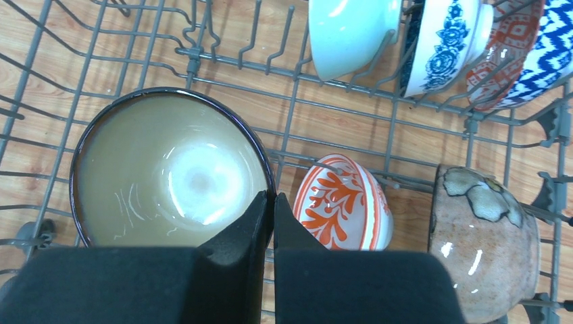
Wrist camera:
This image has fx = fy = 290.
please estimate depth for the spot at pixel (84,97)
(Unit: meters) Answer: Maybe 0.321 m.
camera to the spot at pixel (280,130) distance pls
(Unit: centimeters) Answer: The camera is 33.4 cm from the spot at pixel (280,130).
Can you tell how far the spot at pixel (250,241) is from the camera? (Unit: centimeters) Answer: About 8.6 cm.
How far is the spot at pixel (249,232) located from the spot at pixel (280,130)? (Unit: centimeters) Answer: roughly 24.8 cm
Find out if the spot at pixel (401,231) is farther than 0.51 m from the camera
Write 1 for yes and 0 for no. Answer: 0
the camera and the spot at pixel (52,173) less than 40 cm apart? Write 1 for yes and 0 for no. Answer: 1
